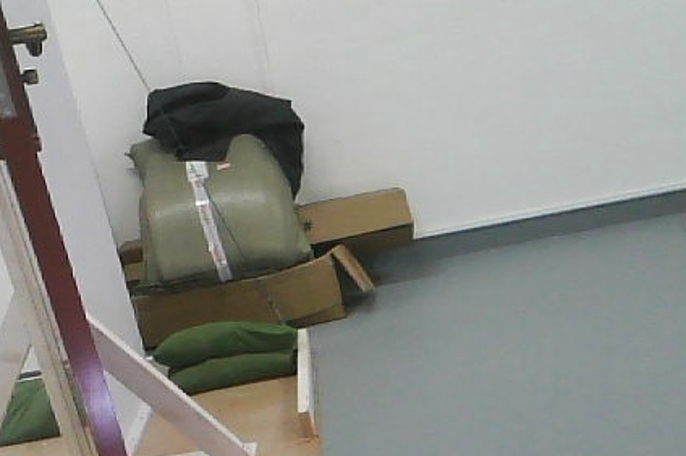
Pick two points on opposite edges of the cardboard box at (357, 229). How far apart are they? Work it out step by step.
True span ~ 23.8 cm
Opposite edges: (351, 195), (362, 254)
Apparent span = sqrt((362 - 351)**2 + (254 - 195)**2) = 60 px
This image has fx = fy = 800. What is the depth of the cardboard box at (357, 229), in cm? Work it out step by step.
Depth = focal length * true span / apparent span = 800 * 23.8 / 60 = 317.3 cm
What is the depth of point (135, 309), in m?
2.98
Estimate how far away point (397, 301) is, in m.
3.09
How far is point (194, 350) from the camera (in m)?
2.55
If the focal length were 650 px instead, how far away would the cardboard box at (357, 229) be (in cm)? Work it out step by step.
Depth = focal length * true span / apparent span = 650 * 23.8 / 60 = 257.8 cm
